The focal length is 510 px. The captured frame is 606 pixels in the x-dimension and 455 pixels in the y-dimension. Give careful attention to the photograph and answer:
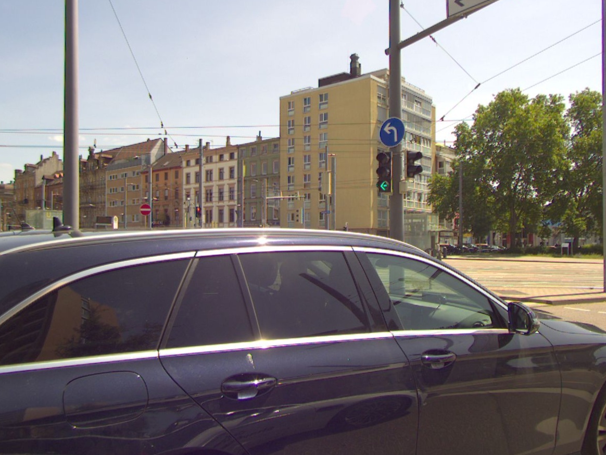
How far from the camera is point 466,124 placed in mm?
71583

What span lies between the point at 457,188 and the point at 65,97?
59957 mm

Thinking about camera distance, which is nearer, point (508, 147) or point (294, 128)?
point (508, 147)

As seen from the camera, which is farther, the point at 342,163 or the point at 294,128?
the point at 294,128

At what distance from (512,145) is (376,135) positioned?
56395 mm

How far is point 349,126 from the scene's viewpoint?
2788 inches

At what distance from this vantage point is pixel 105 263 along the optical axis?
1.80m

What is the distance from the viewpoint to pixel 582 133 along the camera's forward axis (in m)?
69.0

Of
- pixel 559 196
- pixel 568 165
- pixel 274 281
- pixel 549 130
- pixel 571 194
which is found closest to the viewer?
pixel 274 281

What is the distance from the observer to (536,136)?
60.5 m

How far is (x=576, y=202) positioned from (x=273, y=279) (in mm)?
71331

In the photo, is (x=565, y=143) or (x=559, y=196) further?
(x=565, y=143)

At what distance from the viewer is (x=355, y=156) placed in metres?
70.2

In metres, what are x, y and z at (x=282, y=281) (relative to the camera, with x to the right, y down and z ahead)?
(-0.13, 0.34, 3.29)

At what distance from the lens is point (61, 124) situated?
8493mm

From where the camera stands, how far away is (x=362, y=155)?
69615 millimetres

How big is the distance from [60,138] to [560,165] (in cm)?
6492

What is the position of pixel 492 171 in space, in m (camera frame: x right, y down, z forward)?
(23.36, -6.70, 67.01)

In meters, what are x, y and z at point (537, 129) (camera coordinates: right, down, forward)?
(25.58, -10.36, 59.81)

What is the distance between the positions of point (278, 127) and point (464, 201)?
29.1m

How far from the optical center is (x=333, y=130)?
238 feet

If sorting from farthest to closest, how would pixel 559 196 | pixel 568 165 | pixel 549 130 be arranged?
pixel 568 165 > pixel 559 196 > pixel 549 130

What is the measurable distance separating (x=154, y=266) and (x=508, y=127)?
63.5m
